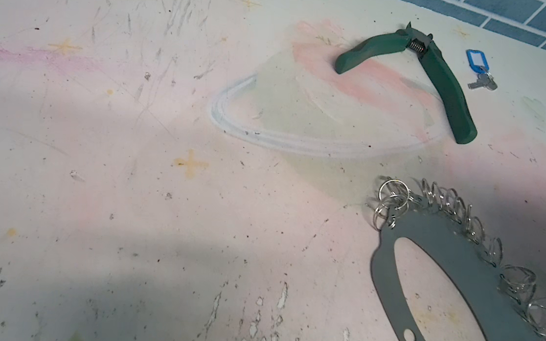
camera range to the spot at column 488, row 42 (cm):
52
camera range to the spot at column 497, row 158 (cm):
37
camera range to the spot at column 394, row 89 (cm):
37
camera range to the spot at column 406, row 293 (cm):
24
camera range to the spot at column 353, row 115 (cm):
33
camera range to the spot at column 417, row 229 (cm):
28
